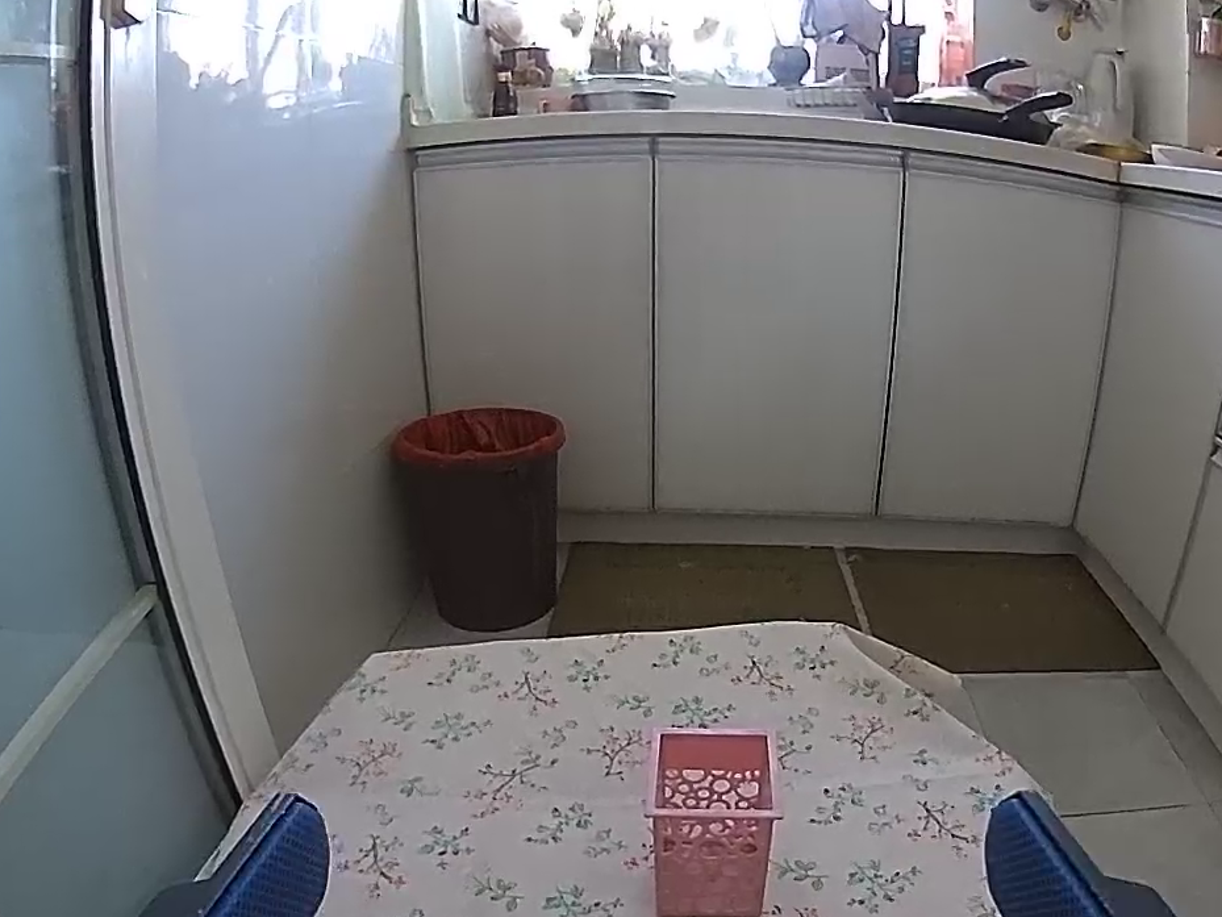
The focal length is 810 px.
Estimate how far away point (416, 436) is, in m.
1.241
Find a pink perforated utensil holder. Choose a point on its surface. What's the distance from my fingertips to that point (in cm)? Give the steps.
Where the fingertips would meet: at (660, 791), depth ≈ 13.1 cm
Pink perforated utensil holder: at (709, 778), depth ≈ 50.5 cm
Forward = object depth - fingertip depth = 50.5 - 13.1 = 37.4 cm
Right of the fingertips ≈ 3.1 cm
Down from the fingertips ≈ 9.1 cm
Straight-line distance = √(forward² + right² + down²) = √(37.4² + 3.1² + 9.1²) = 38.6 cm
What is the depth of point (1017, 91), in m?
1.291
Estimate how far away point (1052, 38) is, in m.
1.416
